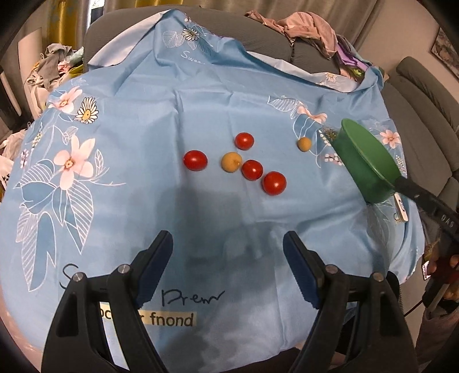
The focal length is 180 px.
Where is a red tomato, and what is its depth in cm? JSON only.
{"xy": [195, 159], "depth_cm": 20.7}
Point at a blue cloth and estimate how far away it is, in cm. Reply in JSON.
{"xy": [99, 178], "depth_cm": 17.3}
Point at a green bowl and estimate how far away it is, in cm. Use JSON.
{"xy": [369, 162], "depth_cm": 22.7}
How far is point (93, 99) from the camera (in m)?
0.211
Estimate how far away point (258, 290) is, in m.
0.142
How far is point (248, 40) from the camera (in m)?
0.442
